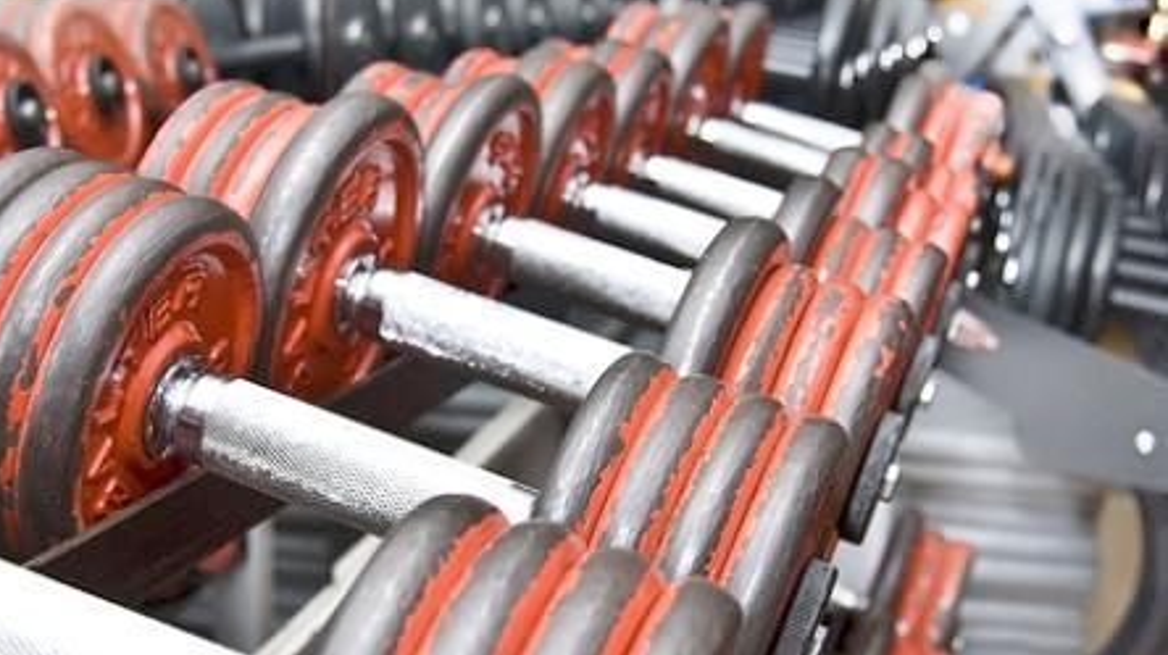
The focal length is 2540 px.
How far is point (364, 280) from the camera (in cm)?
111.8
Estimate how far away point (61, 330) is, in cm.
88.4
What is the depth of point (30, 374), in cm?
88.6
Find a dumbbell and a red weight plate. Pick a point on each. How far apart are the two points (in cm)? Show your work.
Dumbbell: pixel (167, 398), depth ≈ 95.0 cm
Red weight plate: pixel (117, 361), depth ≈ 92.2 cm
Gap across the image ≈ 2.2 cm
Depth gap = 95.0 − 92.2 = 2.8 cm
Straight-line distance = √(gap across the image² + depth gap²) = √(2.2² + 2.8²) = 3.6 cm
